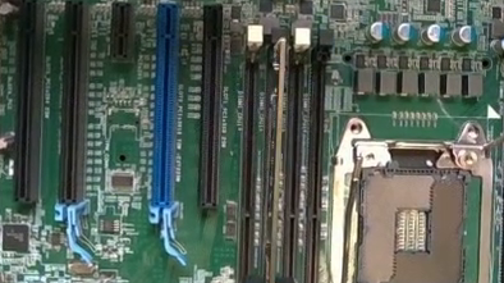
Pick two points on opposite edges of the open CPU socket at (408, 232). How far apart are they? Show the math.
Physical size: about 7.7 cm
Opposite edges: (331, 230), (491, 235)
Apparent size = sqrt((491 - 331)^2 + (235 - 230)^2) = 160 px
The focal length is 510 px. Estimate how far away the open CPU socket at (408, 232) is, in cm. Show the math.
Distance = focal length * physical size / apparent size = 510 * 7.7 / 160 = 24.5 cm
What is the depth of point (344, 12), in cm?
23.6
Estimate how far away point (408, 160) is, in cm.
23.6
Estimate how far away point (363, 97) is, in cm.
23.6
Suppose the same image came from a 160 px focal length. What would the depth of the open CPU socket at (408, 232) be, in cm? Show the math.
Distance = focal length * physical size / apparent size = 160 * 7.7 / 160 = 7.7 cm
